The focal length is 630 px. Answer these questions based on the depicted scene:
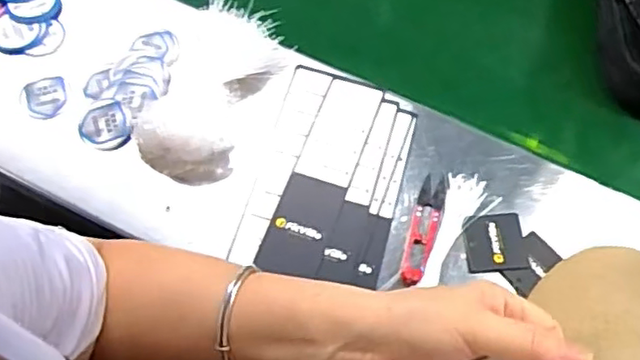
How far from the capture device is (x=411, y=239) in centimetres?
53.8

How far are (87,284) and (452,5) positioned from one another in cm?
48.0

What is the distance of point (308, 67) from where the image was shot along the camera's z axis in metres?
0.611

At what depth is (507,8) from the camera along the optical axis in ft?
2.197

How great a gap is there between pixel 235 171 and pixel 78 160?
13.8 cm

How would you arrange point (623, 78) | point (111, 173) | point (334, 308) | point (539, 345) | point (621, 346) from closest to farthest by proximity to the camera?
1. point (539, 345)
2. point (334, 308)
3. point (621, 346)
4. point (111, 173)
5. point (623, 78)

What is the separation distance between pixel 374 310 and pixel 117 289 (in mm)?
171

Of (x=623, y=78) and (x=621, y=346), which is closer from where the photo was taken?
(x=621, y=346)

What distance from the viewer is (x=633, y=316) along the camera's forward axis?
0.479 m

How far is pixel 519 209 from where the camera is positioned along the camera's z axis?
0.554m

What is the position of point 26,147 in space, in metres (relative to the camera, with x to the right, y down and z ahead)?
(-0.261, -0.028, 0.564)

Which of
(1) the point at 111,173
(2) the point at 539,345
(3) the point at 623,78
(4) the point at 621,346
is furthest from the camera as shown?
(3) the point at 623,78

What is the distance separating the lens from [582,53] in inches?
25.44

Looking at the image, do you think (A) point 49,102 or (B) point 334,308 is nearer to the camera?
(B) point 334,308

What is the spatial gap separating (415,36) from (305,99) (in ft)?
0.516

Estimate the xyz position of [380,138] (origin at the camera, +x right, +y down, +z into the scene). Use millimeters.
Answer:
(54, -37, 570)

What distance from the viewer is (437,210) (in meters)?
0.550

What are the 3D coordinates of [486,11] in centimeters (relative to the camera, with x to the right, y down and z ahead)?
(17.7, -17.9, 67.4)

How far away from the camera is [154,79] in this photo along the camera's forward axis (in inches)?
23.32

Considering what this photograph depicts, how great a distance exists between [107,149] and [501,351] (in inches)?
15.29

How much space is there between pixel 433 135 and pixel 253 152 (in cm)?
16.6

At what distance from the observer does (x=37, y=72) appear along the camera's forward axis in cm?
60.1
